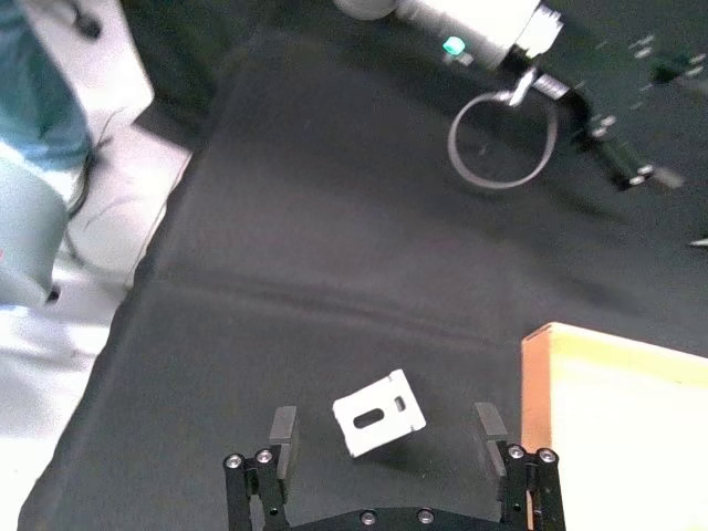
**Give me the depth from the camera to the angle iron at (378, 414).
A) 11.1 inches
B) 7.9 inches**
A

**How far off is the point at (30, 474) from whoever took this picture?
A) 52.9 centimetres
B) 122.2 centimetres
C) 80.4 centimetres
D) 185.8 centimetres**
A

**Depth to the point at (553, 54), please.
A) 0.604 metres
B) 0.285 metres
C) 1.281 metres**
B

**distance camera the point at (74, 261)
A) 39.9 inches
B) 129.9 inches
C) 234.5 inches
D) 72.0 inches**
A

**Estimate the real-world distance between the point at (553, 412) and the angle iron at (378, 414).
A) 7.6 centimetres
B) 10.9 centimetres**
B

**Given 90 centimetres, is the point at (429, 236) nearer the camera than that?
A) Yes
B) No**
A

